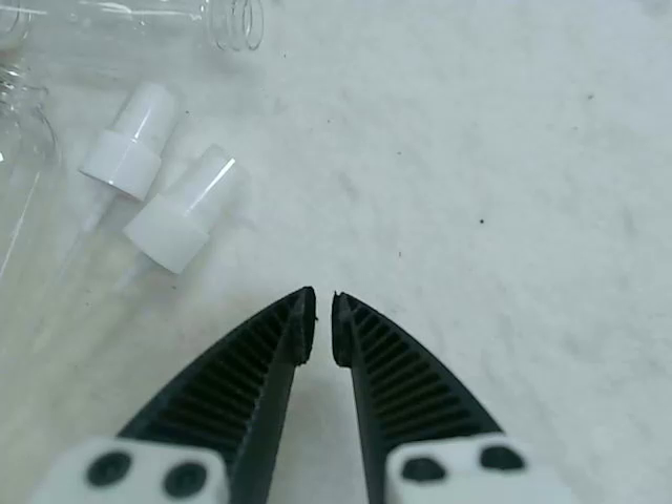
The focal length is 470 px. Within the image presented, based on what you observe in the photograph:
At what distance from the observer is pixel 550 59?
0.164 metres

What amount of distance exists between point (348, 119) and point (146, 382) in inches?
4.57

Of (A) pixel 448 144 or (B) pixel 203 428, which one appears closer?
(B) pixel 203 428

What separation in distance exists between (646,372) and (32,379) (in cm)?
20.3

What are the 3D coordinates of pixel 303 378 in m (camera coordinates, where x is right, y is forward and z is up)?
(-0.014, 0.155, -0.041)

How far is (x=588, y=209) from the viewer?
151 millimetres

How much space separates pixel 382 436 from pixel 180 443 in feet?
0.116

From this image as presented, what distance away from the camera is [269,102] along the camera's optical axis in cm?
17.8

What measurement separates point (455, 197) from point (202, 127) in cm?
9.8

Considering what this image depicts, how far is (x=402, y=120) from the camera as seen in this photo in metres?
0.168

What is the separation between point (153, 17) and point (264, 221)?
0.101 m

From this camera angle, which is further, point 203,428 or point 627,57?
point 627,57

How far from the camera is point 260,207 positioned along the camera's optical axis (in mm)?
169

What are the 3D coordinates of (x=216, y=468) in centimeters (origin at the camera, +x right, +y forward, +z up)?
(-1.9, 7.2, -3.3)

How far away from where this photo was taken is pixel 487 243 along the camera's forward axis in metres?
0.154

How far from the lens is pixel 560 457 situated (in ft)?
0.454

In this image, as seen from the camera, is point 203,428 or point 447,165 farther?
point 447,165

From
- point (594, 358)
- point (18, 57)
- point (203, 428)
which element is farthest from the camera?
point (18, 57)

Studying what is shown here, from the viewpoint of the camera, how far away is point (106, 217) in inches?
7.02

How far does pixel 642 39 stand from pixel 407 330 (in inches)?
4.98

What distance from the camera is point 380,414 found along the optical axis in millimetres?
92

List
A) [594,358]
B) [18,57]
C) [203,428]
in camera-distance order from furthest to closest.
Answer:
1. [18,57]
2. [594,358]
3. [203,428]

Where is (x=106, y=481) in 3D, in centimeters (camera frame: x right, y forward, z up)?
(-3.6, 7.2, -3.5)
